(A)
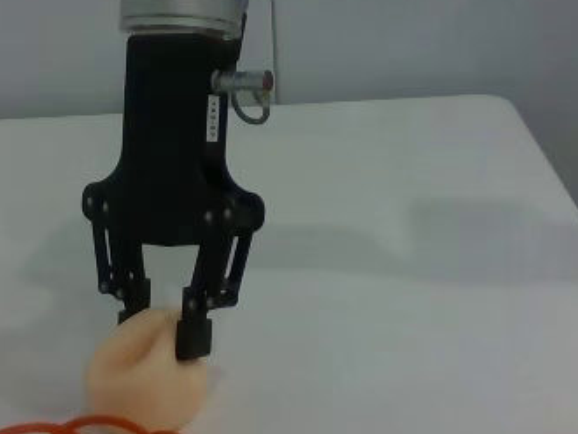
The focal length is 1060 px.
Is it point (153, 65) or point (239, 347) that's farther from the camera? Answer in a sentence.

Depth comparison of point (153, 65) and point (239, 347): the farther is point (239, 347).

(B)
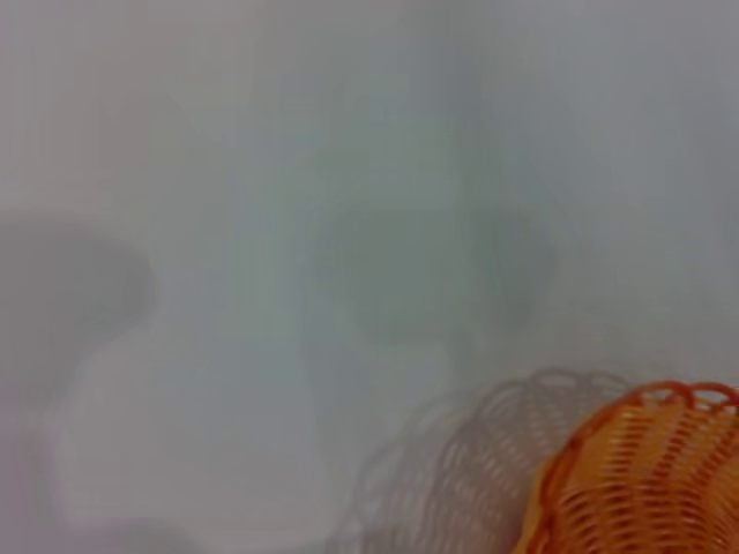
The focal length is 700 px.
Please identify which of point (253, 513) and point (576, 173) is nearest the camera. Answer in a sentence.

Of point (253, 513) and point (576, 173), the lower depth value goes to point (253, 513).

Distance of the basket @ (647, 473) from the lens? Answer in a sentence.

From the viewpoint of this photo, the basket @ (647, 473) is 25.9 cm away.

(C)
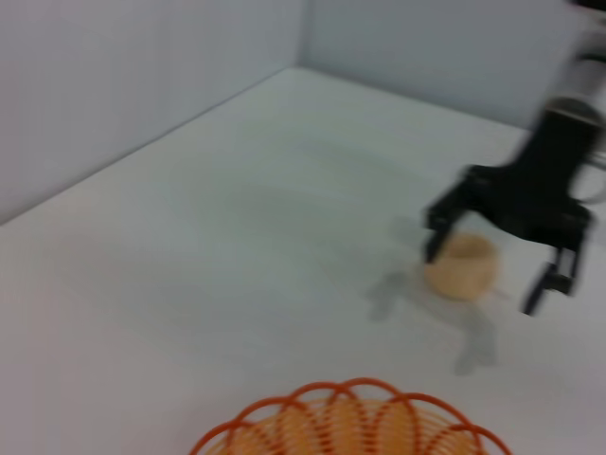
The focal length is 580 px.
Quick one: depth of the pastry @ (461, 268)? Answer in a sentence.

From the viewpoint of this photo, the pastry @ (461, 268) is 45.7 cm away.

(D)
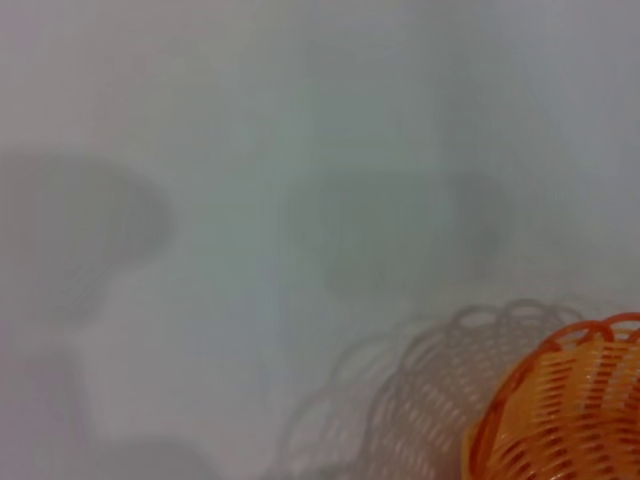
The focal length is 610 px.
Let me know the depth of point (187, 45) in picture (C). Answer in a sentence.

From the lens, point (187, 45) in picture (C) is about 61.2 cm away.

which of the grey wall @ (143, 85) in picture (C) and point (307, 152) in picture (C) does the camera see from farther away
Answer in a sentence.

In terms of distance to the camera, between the grey wall @ (143, 85) in picture (C) and point (307, 152) in picture (C) the larger belongs to point (307, 152) in picture (C).

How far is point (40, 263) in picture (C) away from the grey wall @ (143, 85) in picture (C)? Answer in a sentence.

The segment joining point (40, 263) in picture (C) and the grey wall @ (143, 85) in picture (C) has a length of 21.9 cm.

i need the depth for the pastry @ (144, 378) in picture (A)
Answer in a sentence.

The camera is separated from the pastry @ (144, 378) in picture (A) by 46.2 cm.

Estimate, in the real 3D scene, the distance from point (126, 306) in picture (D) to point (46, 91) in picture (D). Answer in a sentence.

In the real scene, point (126, 306) in picture (D) and point (46, 91) in picture (D) are separated by 6.9 cm, point to point.

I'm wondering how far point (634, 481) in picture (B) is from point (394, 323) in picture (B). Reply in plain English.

Straight-line distance, point (394, 323) in picture (B) to point (634, 481) in picture (B): 10.4 cm.

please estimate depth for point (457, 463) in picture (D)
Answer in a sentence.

Point (457, 463) in picture (D) sits 22.6 cm from the camera.

